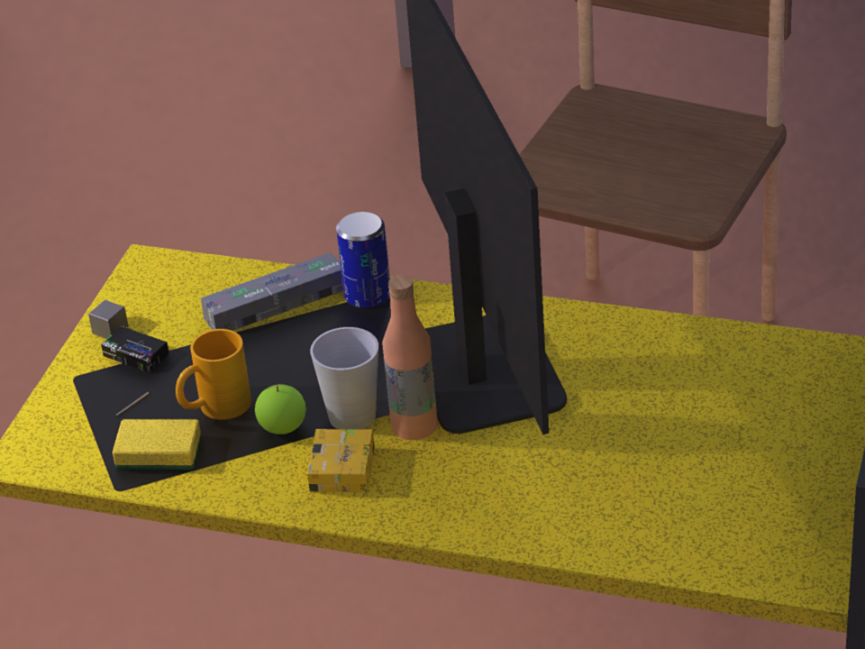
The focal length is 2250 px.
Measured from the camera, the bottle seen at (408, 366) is 2.81 metres away.
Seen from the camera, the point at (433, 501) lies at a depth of 2.79 metres.
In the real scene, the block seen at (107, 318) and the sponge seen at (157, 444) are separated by 0.28 metres, point to point.
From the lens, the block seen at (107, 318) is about 3.07 metres away.
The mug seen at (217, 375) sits 2.89 metres from the camera.
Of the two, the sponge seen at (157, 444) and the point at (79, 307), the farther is the point at (79, 307).
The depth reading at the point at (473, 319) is 2.89 metres.
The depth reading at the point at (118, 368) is 3.04 metres.
